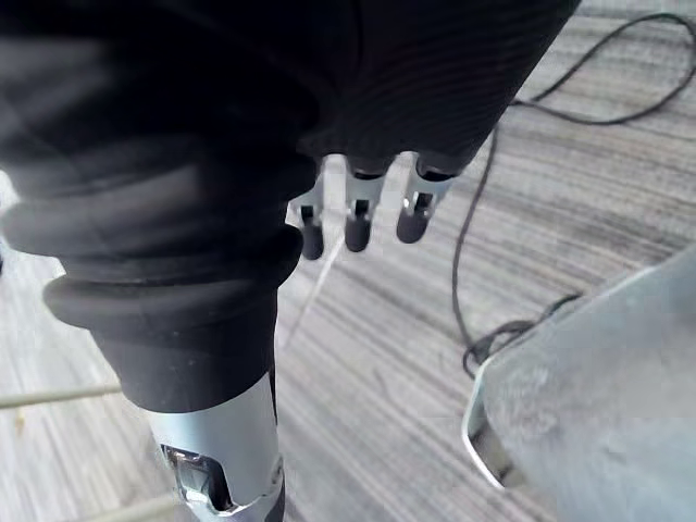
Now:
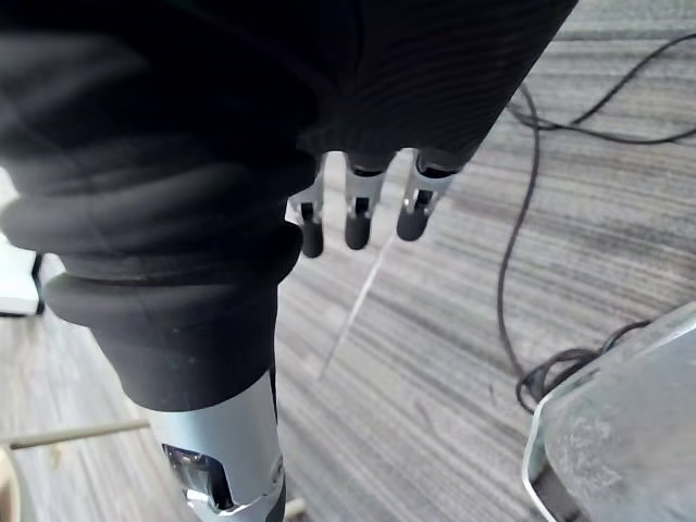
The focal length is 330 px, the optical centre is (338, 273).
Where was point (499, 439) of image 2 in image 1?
[445, 402]
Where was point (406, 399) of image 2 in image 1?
[364, 367]
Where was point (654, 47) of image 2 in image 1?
[614, 26]
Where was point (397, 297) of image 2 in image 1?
[359, 269]
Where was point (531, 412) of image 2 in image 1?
[474, 376]
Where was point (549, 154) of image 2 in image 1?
[508, 131]
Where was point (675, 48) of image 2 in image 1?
[634, 29]
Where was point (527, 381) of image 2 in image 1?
[474, 349]
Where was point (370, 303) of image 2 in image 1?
[335, 275]
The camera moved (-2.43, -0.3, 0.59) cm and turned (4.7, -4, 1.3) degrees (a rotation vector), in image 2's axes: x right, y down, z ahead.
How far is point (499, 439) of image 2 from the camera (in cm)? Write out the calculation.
Match in image 1: (445, 402)
Lens distortion: small
With the camera's turn undone = (445, 402) rotated by (-4.7, 4, -1.3) degrees = (479, 435)
Disparity in x = 479 - 499 = -20 px
Pixels from centre = 479 - 338 = 141 px
Depth = (focal length * move right - pixels from centre * move ahead) / disparity = (330 * (-2.43) - 141 * 0.59) / (-20) = (-801.9 - 83.19) / (-20) = -885.09 / (-20) = 44.3 cm
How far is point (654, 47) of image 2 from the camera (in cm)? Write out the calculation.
Match in image 1: (614, 26)
Lens distortion: too large to triangulate
Depth ≈ 40.2 cm
